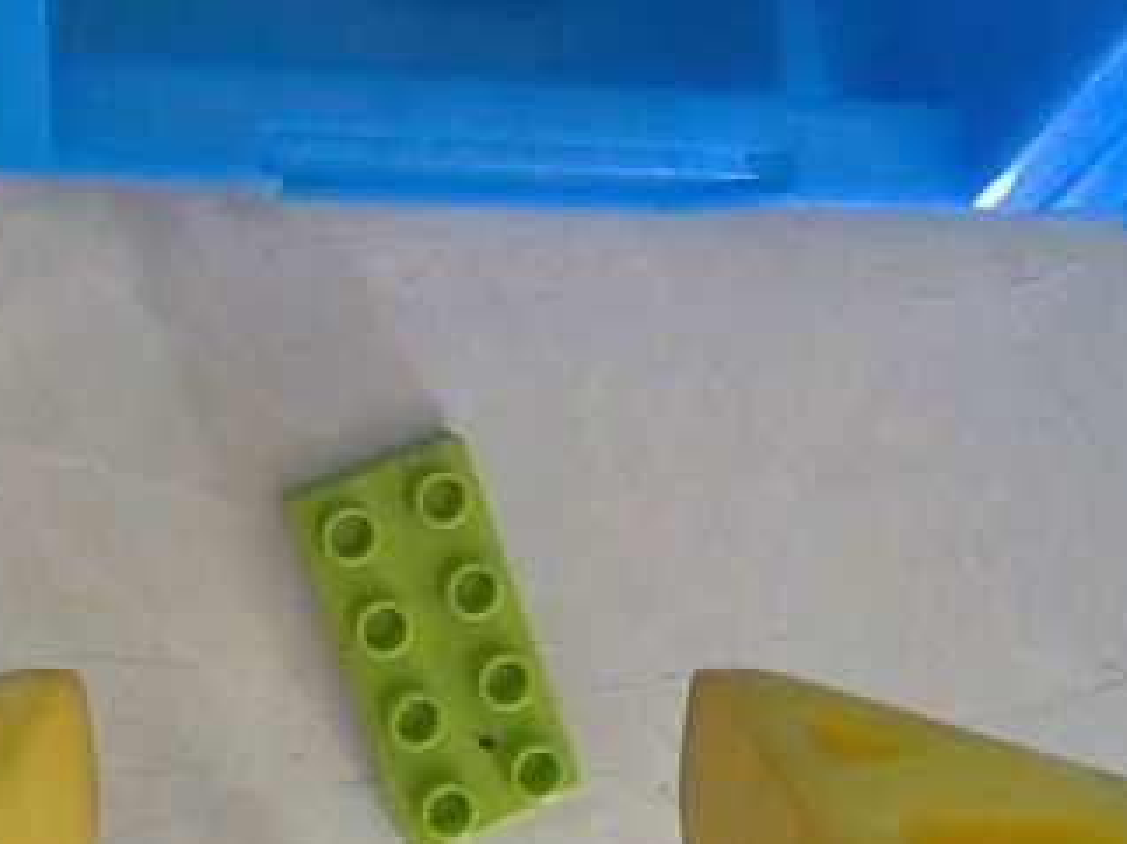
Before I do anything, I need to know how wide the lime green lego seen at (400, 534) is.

Roughly 0.031 m

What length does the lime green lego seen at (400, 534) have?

Roughly 0.063 m

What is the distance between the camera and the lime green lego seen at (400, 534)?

Roughly 0.226 m

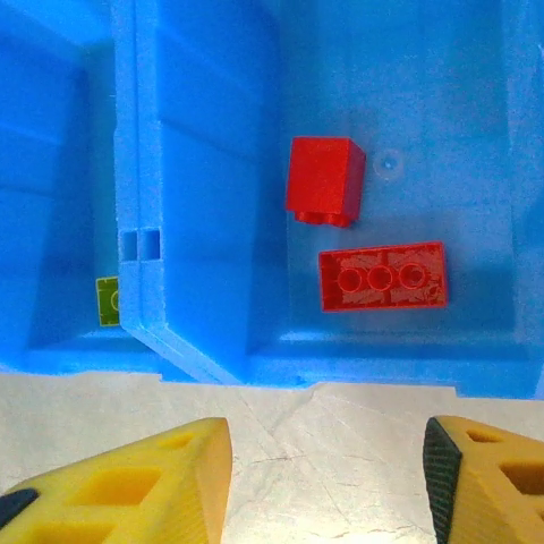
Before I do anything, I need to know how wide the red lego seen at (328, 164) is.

Roughly 0.040 m

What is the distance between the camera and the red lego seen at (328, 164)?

Roughly 0.228 m

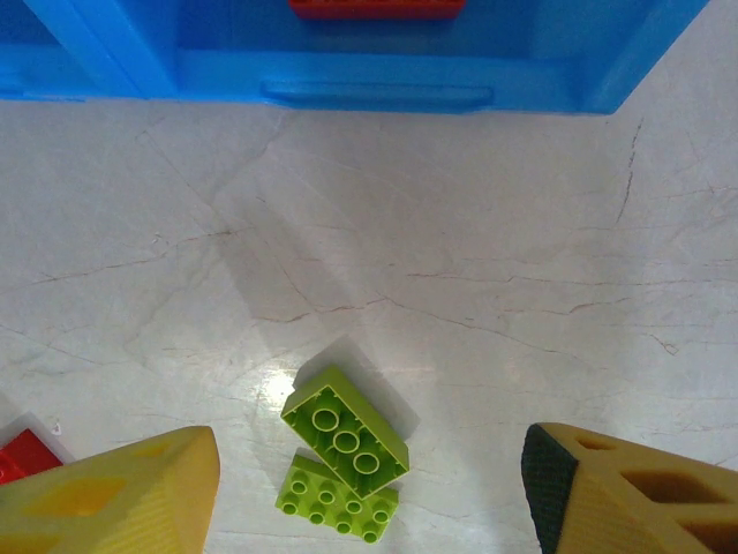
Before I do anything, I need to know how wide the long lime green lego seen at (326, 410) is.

Roughly 0.036 m

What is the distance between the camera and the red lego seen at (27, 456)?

Roughly 0.250 m

